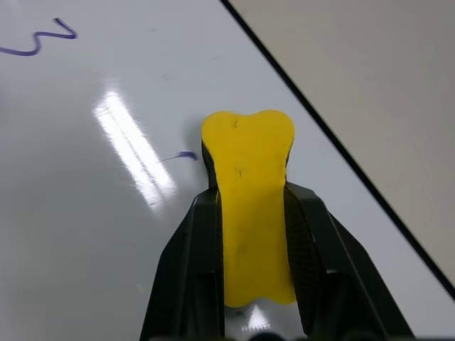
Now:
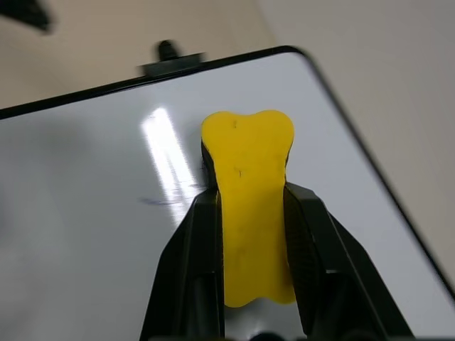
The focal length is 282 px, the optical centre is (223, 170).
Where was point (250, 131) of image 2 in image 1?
moved
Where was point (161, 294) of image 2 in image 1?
on the gripper
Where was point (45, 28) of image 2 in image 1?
out of view
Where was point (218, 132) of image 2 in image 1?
moved
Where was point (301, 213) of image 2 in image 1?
on the gripper
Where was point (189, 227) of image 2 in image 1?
on the gripper
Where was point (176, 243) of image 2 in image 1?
on the gripper
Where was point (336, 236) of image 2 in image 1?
on the gripper
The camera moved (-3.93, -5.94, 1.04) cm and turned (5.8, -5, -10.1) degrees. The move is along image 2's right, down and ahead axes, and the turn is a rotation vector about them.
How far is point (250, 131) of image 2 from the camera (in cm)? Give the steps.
Match in image 1: it moved, so can't triangulate
Depth ≈ 10.3 cm
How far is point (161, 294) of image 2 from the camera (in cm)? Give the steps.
Match in image 1: it moves with the camera, so can't triangulate
Depth ≈ 6.1 cm
